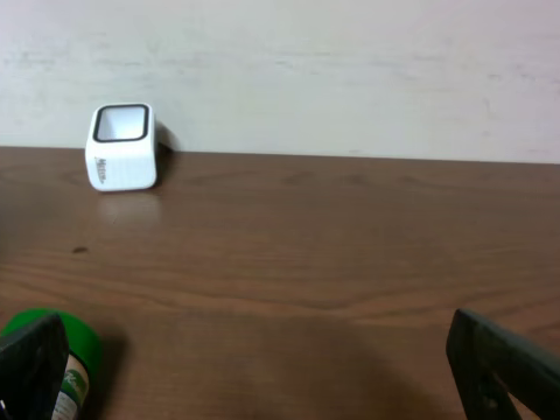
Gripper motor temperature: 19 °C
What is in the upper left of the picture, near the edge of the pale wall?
A small white device with rounded corners
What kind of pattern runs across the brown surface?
Wood grain
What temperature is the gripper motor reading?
The gripper motor is reading 19 °C.
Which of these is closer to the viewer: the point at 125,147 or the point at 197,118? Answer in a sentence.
Comparing the point at 125,147 with the point at 197,118, the nearer to the camera is the point at 125,147.
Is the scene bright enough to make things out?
Yes, the scene is lit well enough to see things clearly, with some soft shadows.
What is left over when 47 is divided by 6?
5
